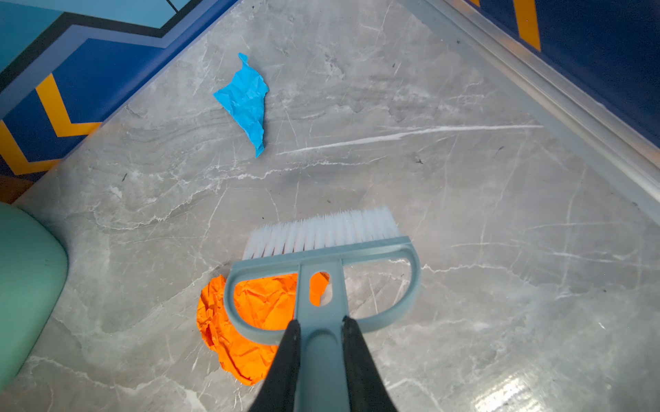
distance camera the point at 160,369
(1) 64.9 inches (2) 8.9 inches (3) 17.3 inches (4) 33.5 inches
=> 2
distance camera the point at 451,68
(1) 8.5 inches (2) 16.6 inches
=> 1
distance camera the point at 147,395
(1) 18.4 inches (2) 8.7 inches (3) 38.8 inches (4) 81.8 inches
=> 2
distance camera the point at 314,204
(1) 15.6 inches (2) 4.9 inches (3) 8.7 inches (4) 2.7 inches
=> 3
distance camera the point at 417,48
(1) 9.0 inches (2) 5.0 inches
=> 1
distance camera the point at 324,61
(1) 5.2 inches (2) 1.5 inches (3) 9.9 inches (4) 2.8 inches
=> 3
